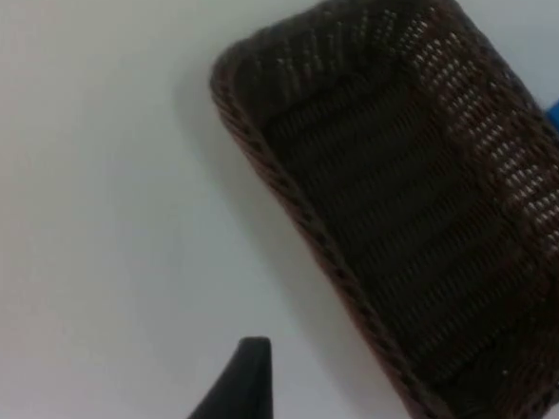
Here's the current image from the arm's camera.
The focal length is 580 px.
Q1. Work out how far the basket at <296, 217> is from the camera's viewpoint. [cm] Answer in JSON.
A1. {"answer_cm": 36.1}

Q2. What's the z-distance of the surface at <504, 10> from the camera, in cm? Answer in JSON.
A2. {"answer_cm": 53.2}

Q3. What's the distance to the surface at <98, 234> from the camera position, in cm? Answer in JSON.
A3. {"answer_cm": 39.7}

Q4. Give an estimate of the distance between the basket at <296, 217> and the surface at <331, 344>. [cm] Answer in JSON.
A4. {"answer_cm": 9.9}

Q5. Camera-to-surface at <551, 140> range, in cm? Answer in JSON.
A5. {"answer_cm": 40.1}

